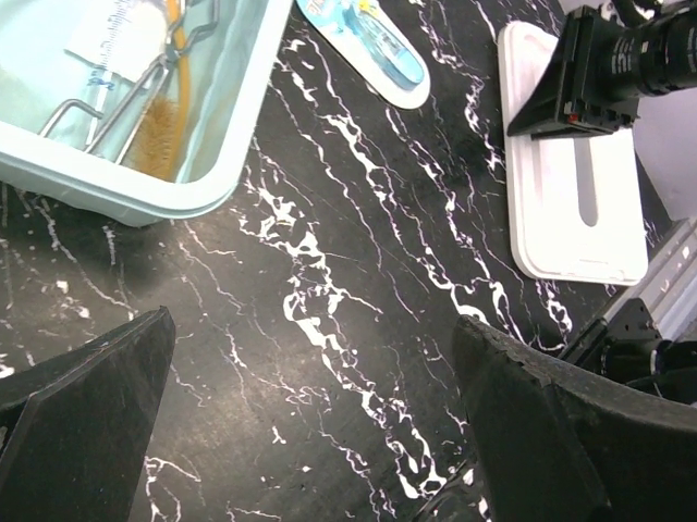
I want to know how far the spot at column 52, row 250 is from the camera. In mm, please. The spot at column 52, row 250 sits about 294 mm away.
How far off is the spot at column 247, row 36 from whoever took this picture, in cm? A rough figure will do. I'd estimate 25 cm.
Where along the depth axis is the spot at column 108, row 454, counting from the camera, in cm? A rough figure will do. 10 cm from the camera.
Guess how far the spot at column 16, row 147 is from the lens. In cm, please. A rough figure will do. Estimated at 17 cm.
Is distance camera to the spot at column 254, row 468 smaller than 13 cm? no
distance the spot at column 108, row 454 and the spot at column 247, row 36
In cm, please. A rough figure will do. About 22 cm.
